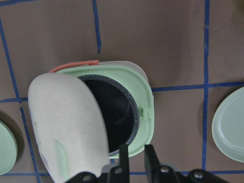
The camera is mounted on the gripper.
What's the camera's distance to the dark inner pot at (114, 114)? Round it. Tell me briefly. The depth is 0.37 m.
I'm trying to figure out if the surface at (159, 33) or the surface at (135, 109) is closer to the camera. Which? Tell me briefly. The nearer one is the surface at (135, 109).
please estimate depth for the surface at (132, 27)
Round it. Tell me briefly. 0.40 m from the camera.
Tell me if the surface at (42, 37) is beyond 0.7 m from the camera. No.
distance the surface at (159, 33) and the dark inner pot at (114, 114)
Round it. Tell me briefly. Best guess: 0.21 m.
